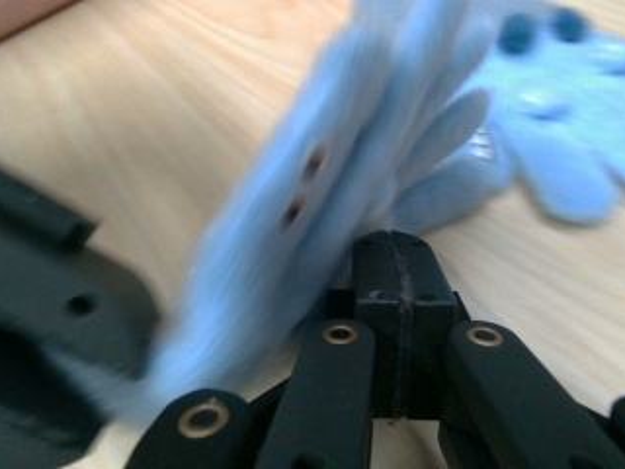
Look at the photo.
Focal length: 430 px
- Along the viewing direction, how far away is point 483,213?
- About 12.0 centimetres.
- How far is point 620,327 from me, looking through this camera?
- About 9.5 centimetres.
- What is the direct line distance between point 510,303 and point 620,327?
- About 2.5 centimetres.
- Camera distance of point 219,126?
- About 16.9 centimetres.
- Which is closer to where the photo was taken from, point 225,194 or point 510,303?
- Point 510,303.
